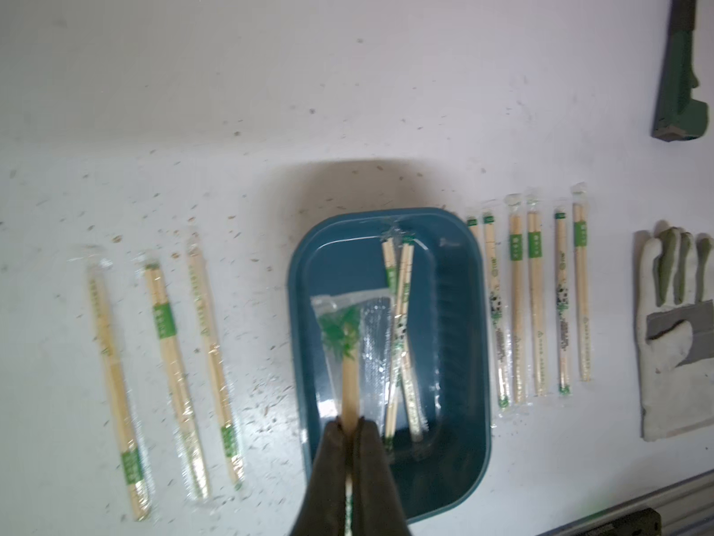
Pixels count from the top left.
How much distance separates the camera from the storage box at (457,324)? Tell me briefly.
Roughly 29.2 cm from the viewpoint.

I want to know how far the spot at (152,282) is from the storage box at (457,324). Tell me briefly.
About 27.5 cm apart.

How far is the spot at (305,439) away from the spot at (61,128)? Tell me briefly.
I'd say 29.5 cm.

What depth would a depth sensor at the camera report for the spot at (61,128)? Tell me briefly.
22.9 cm from the camera.

